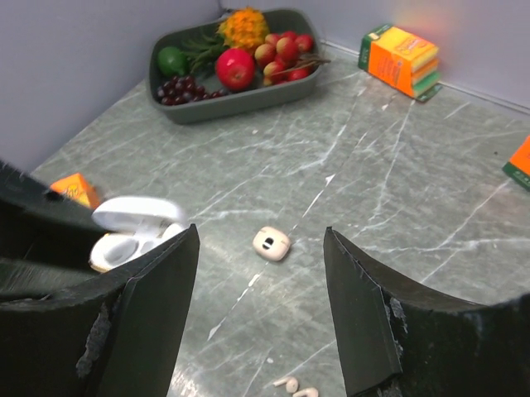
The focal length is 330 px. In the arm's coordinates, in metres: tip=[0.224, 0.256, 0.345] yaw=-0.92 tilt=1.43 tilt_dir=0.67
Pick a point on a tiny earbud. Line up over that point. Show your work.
Tiny earbud: at (290, 380)
Going straight down, the gripper lands at: (304, 341)
Offset right in the image: about -0.019 m
Offset up in the image: about -0.046 m
Image right, in the arm's axes = (cos(yaw), sin(yaw)) = (cos(-0.92), sin(-0.92)) = (0.606, -0.796)
Image up, in the arm's axes = (-sin(yaw), cos(yaw)) = (0.796, 0.606)
Move = offset right * image right + offset up * image up = -0.019 * (0.606, -0.796) + (-0.046) * (0.796, 0.606) = (-0.048, -0.013) m
Target = tip + move = (0.224, 0.256) + (-0.048, -0.013) = (0.176, 0.243) m
Length of the move = sqrt((-0.048)^2 + (-0.013)^2) = 0.050 m
Lined up before moving (within 0.02 m)? 0.050 >= 0.02, so no
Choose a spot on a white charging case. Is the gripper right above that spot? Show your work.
White charging case: at (144, 222)
Going straight down, the gripper lands at: (304, 341)
Offset right in the image: about -0.067 m
Offset up in the image: about 0.018 m
Image right, in the arm's axes = (cos(yaw), sin(yaw)) = (cos(-0.92), sin(-0.92)) = (0.606, -0.796)
Image up, in the arm's axes = (-sin(yaw), cos(yaw)) = (0.796, 0.606)
Move = offset right * image right + offset up * image up = -0.067 * (0.606, -0.796) + 0.018 * (0.796, 0.606) = (-0.026, 0.064) m
Target = tip + move = (0.224, 0.256) + (-0.026, 0.064) = (0.198, 0.320) m
Length of the move = sqrt((-0.026)^2 + 0.064^2) = 0.069 m
Lined up (within 0.02 m)? 0.069 >= 0.02, so no
